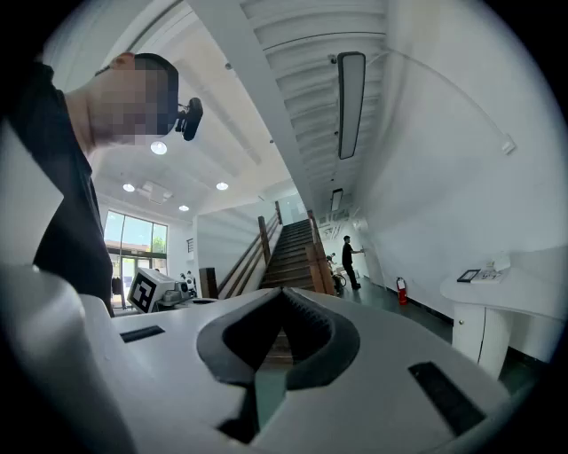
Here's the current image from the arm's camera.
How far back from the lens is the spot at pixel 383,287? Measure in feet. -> 7.6 feet.
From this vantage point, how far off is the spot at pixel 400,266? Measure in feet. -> It's roughly 5.4 feet from the lens.
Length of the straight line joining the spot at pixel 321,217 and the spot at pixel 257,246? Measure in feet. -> About 8.1 feet, straight-line.
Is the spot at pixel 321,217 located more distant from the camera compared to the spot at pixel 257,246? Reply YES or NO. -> YES
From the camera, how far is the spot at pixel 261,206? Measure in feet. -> It's roughly 13.2 feet from the lens.
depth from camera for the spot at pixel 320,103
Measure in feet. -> About 3.4 feet.
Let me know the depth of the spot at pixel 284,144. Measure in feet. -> About 4.3 feet from the camera.
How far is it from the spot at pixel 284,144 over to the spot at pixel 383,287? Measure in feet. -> Around 10.6 feet, point to point.
